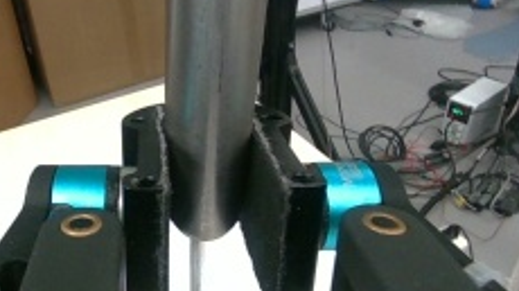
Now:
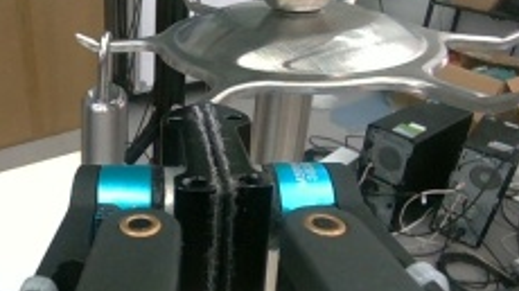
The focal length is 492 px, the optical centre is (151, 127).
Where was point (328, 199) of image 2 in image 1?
on the gripper
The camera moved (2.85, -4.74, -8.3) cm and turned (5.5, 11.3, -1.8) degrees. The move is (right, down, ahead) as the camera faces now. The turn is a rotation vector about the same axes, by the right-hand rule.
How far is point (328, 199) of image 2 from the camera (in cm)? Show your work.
In image 1: it moves with the camera, so can't triangulate
Depth by eye ≈ 8.7 cm
